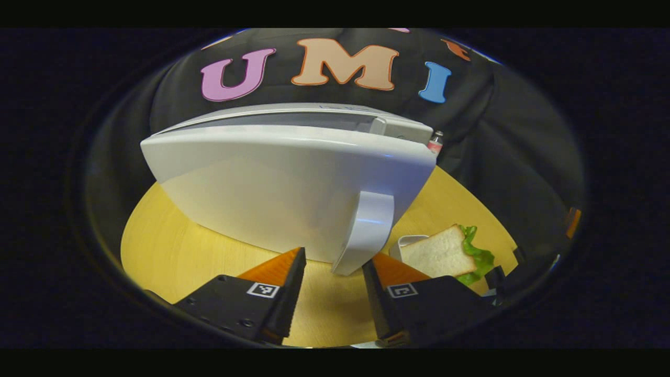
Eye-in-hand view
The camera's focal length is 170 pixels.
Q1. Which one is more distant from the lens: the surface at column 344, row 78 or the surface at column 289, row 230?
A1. surface at column 344, row 78

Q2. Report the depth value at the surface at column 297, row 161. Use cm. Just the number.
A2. 10.5

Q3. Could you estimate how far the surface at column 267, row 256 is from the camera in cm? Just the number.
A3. 24.6

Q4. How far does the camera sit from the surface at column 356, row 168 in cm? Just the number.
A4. 10.3

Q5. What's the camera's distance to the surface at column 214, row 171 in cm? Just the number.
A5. 12.6

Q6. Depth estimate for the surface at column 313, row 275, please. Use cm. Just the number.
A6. 23.2

